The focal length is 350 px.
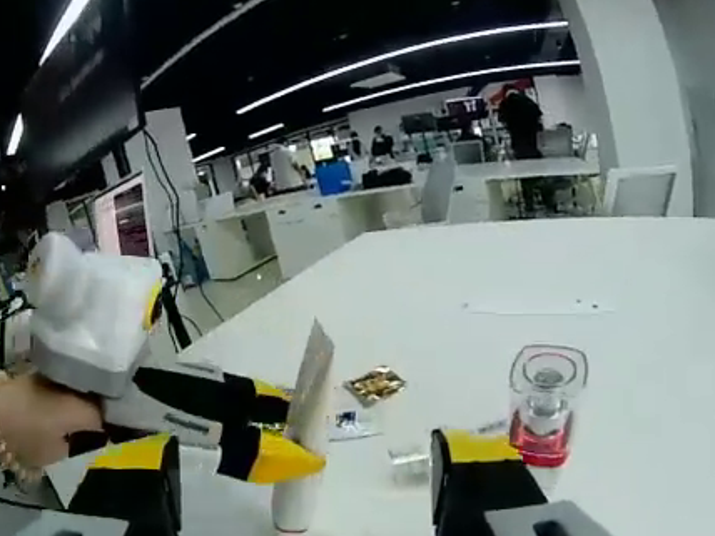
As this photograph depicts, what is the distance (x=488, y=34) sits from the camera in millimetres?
3979

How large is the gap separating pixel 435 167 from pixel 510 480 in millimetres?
2409

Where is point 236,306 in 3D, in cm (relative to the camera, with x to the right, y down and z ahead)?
(-104.7, 33.3, 292.8)

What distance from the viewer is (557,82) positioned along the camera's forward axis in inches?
189.95

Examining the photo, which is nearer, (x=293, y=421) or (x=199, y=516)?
(x=293, y=421)

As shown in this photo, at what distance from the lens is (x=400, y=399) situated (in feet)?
1.294

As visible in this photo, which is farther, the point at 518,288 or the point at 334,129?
the point at 334,129

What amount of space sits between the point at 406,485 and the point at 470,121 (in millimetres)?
5301

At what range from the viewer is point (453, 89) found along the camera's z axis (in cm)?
533.9

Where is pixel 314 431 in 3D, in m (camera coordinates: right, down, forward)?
(-0.024, 0.101, 0.200)

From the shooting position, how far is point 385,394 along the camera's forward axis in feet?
1.338

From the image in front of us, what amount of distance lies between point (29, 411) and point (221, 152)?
585.2cm

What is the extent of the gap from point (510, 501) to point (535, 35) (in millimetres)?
6268

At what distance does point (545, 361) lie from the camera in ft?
0.499

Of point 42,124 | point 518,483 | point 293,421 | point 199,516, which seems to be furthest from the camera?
point 42,124

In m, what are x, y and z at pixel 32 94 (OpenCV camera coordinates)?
(-0.851, -0.502, 0.560)

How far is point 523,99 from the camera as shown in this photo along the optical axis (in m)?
3.583

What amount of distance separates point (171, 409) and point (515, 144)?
4.180 m

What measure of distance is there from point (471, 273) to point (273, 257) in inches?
140.01

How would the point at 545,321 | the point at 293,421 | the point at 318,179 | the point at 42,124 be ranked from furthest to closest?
1. the point at 318,179
2. the point at 42,124
3. the point at 545,321
4. the point at 293,421

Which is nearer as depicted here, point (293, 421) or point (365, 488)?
point (293, 421)

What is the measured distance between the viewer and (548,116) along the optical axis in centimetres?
508.4

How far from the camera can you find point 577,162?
253.4 centimetres
